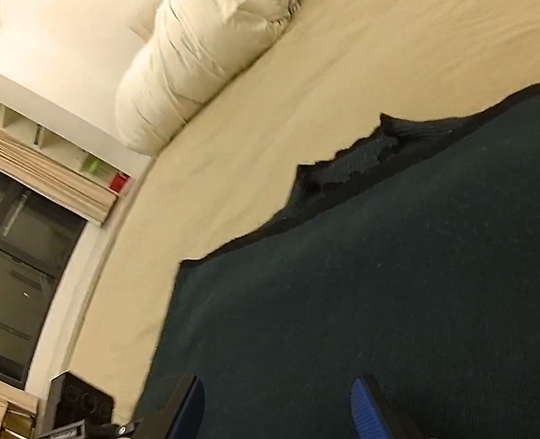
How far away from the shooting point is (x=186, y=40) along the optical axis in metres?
0.97

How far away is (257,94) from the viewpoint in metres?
0.69

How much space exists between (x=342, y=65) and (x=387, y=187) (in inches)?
11.90

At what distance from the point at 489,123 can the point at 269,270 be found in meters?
0.18

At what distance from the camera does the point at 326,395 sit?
15.0cm

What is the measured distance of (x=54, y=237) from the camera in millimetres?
2436

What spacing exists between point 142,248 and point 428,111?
2.235ft

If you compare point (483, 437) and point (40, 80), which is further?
point (40, 80)

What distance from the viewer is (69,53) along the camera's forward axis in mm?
1830

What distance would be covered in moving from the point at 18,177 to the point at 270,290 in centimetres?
283.9

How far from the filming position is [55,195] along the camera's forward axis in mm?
2340

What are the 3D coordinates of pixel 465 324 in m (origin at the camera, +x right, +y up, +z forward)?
(0.083, -0.041, 0.120)

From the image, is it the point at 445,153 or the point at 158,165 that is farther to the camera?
the point at 158,165

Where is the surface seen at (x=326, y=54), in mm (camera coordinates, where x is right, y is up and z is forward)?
(89, 281, 510)

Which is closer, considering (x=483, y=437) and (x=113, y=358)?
(x=483, y=437)

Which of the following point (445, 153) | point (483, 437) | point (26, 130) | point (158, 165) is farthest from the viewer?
point (26, 130)

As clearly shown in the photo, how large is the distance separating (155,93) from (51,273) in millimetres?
2011

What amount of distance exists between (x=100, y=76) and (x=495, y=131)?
249.9 centimetres

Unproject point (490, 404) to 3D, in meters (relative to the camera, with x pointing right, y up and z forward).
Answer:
(0.085, -0.065, 0.093)

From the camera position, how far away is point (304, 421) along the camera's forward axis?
14.8cm

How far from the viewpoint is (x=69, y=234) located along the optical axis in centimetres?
252.7

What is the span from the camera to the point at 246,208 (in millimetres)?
388

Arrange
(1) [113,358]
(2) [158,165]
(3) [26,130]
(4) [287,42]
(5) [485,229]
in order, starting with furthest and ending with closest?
(3) [26,130] > (2) [158,165] > (4) [287,42] > (1) [113,358] > (5) [485,229]
